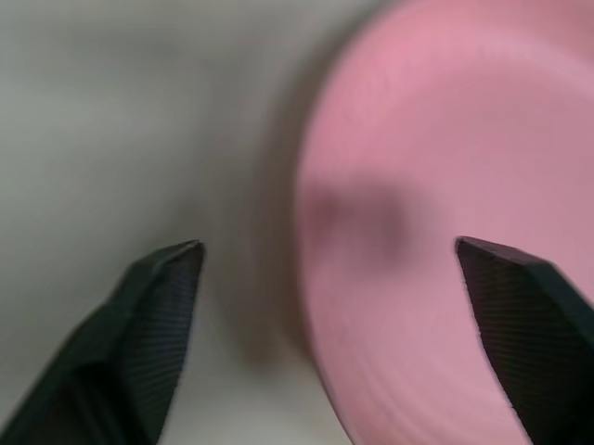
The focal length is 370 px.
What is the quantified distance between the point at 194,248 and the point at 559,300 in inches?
3.05

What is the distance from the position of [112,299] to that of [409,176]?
0.348ft

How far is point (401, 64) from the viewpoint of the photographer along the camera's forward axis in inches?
5.41

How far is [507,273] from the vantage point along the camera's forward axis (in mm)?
78

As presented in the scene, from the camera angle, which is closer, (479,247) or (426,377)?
(479,247)

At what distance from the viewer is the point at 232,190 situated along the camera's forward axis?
4.77 inches

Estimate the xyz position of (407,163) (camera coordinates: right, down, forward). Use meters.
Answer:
(0.042, -0.021, 0.135)

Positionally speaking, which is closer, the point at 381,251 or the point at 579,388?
the point at 579,388

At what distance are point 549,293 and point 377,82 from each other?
94 millimetres

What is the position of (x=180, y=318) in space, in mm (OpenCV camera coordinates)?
(-25, 22, 82)

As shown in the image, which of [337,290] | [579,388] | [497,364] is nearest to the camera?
[579,388]

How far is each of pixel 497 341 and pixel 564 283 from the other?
0.021 metres

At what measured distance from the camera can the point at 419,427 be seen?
0.403 ft

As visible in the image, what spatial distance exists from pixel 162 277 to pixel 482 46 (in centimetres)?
16.0

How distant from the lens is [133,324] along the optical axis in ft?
0.204

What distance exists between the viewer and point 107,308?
0.064m

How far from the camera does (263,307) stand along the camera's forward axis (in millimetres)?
112

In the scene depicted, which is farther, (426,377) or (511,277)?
(426,377)

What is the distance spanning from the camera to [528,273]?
0.233 feet

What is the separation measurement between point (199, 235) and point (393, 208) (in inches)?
2.62

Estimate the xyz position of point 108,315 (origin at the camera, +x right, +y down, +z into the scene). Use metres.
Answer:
(-0.032, 0.016, 0.062)

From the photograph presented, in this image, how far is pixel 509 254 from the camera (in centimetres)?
8.1

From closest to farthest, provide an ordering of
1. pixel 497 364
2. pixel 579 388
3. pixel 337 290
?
1. pixel 579 388
2. pixel 497 364
3. pixel 337 290
